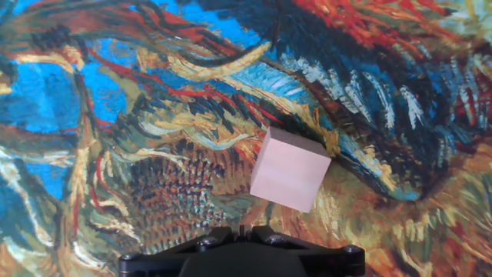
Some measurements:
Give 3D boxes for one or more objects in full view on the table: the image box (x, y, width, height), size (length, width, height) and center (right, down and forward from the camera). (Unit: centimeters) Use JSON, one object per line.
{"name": "pink cube", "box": [250, 127, 81, 85], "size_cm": [6.2, 6.2, 5.7], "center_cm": [4.0, 2.5, 34.6]}

